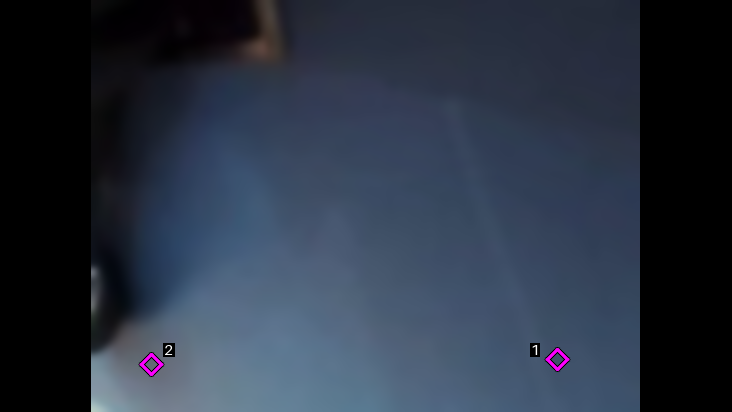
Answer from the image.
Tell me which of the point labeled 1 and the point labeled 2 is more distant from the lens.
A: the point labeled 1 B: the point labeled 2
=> B: the point labeled 2
